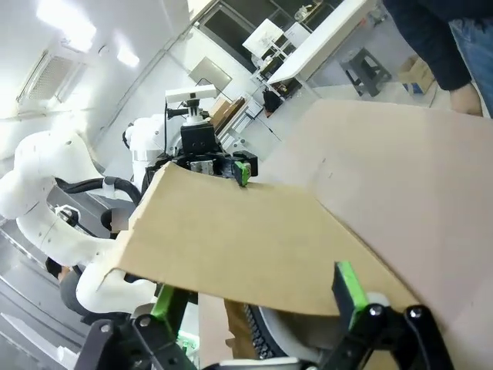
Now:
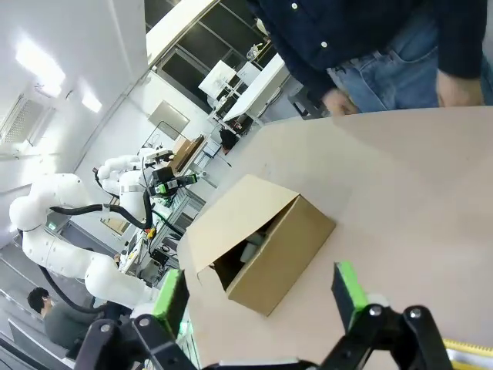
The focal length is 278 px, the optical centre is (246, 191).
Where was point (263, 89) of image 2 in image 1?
[314, 53]
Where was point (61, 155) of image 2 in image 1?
[94, 110]
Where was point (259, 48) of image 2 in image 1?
[308, 9]
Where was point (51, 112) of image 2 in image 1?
[81, 68]
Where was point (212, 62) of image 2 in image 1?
[258, 20]
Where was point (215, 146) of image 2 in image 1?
[257, 107]
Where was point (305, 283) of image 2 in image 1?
out of view
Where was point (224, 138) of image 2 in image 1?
[267, 100]
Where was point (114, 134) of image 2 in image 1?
[152, 90]
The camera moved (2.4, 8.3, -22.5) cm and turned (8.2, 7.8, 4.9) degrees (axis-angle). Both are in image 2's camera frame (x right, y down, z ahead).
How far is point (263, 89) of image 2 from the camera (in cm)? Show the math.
In image 1: (314, 53)
Lens distortion: too large to triangulate
Depth by eye ≈ 168.7 cm
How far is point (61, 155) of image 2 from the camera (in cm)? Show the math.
In image 1: (94, 110)
Lens distortion: too large to triangulate
Depth by eye ≈ 395.1 cm
